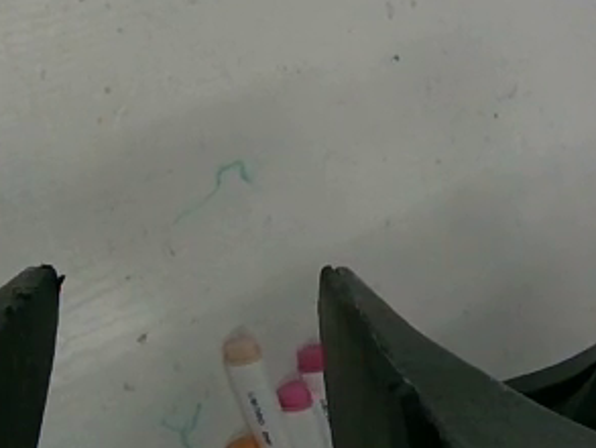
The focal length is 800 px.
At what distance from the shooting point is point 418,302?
337 millimetres

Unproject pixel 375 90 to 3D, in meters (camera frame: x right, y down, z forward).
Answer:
(0.031, -0.055, 0.325)

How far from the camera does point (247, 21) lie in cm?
28.5

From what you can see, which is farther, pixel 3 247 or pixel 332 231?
pixel 332 231

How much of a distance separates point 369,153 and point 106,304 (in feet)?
0.413

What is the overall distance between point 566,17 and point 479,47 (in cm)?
7.5

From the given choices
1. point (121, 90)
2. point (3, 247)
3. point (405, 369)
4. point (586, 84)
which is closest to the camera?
point (405, 369)

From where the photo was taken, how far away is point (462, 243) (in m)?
0.355

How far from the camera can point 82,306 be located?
246 millimetres

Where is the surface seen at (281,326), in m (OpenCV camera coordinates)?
(-0.006, 0.037, 0.293)

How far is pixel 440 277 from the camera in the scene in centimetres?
34.6

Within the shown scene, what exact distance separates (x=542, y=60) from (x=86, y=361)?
26.9cm

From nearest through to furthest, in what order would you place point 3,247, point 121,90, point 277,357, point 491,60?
1. point 3,247
2. point 121,90
3. point 277,357
4. point 491,60

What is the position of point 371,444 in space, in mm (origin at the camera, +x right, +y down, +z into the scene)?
(9, 27, 102)

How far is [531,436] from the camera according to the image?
0.251 ft

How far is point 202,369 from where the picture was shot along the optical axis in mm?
272

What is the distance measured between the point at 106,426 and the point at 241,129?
10.9 centimetres

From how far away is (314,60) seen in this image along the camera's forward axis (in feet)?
0.999

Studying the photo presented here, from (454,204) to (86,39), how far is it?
7.06 inches

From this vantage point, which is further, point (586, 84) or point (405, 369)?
point (586, 84)

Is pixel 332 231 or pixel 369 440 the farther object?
pixel 332 231

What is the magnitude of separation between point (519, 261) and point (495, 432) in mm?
312

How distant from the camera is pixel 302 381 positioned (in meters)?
0.297
